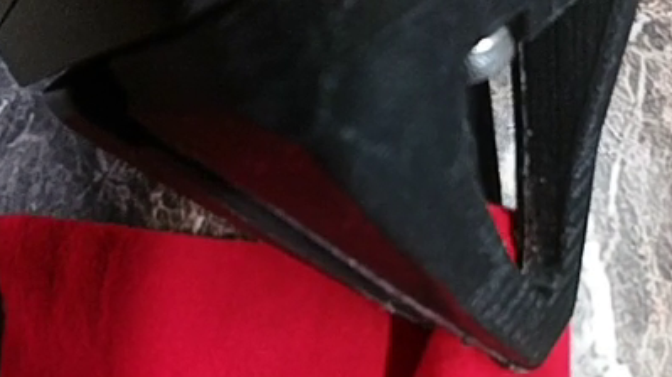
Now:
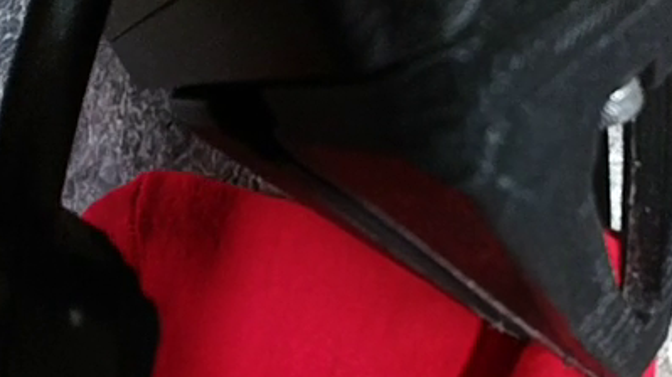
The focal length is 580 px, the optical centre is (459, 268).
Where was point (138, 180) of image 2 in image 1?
moved
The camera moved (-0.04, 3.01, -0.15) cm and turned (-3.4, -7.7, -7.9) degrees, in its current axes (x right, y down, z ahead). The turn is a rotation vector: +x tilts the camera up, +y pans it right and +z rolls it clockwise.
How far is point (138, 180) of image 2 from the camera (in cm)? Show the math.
Same point in image 1: it moved, so can't triangulate
Depth ~ 10.2 cm
